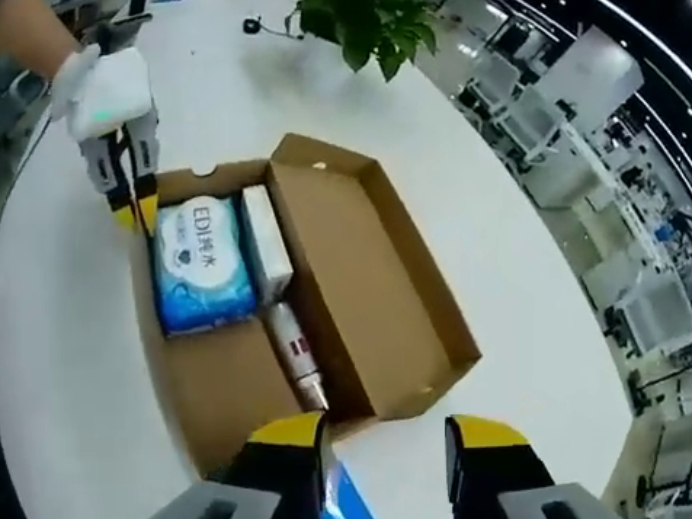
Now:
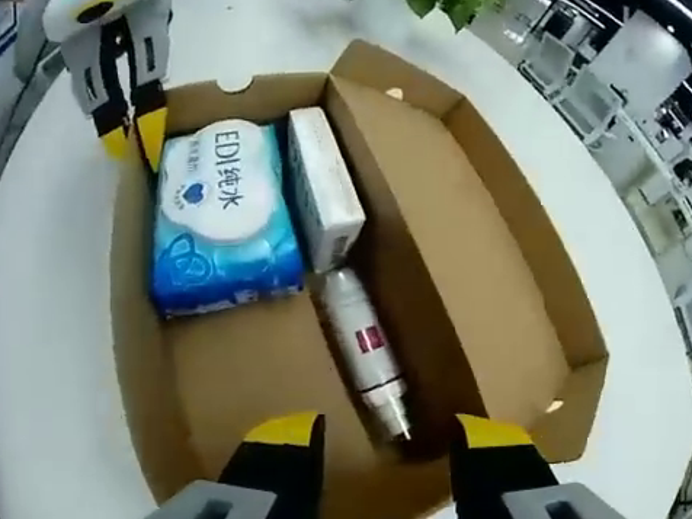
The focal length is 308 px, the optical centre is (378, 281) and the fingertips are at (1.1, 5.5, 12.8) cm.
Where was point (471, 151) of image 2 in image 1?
[378, 204]
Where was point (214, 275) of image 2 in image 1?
[202, 309]
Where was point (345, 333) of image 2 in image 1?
[283, 343]
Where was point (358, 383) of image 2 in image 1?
[293, 374]
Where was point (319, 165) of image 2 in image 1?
[263, 233]
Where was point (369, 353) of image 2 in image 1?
[300, 355]
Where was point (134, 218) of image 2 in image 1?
[143, 269]
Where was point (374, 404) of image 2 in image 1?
[304, 388]
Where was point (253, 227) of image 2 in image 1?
[224, 278]
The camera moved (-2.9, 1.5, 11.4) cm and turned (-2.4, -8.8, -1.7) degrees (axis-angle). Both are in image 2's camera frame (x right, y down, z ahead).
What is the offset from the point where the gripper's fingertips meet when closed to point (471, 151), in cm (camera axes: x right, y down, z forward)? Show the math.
Match in image 1: (378, 204)
Lens distortion: too large to triangulate
Depth ≈ 28.6 cm
Right of the camera ≈ 9.5 cm
Down from the camera ≈ -13.3 cm
From the fingertips = (right, down, depth) - fingertips = (9.5, -13.3, 28.6) - (1.1, 5.5, 12.8) = (8.4, -18.8, 15.8) cm
If I closed now, would that point be between the fingertips? no
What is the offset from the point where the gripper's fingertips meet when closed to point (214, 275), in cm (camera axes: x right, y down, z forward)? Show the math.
Match in image 1: (202, 309)
Lens distortion: too large to triangulate
Depth ≈ 15.8 cm
Right of the camera ≈ -9.4 cm
Down from the camera ≈ -0.3 cm
From the fingertips = (right, down, depth) - fingertips = (-9.4, -0.3, 15.8) - (1.1, 5.5, 12.8) = (-10.5, -5.8, 3.0) cm
If I closed now, would that point be between the fingertips? no
